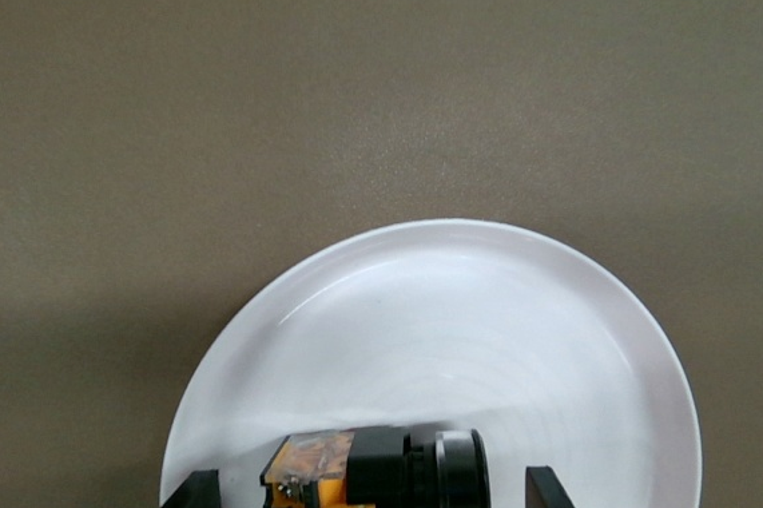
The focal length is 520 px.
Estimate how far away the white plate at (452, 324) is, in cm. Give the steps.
True size ≈ 17.6 cm
Edge pixels: (165, 456), (683, 373)
Apparent size = √((683 − 165)² + (456 − 373)²) = 525 px
Depth = focal length × true size / apparent size = 520 × 17.6 / 525 = 17.4 cm
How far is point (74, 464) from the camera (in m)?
0.17
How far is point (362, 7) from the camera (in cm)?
17.5
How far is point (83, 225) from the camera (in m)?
0.17
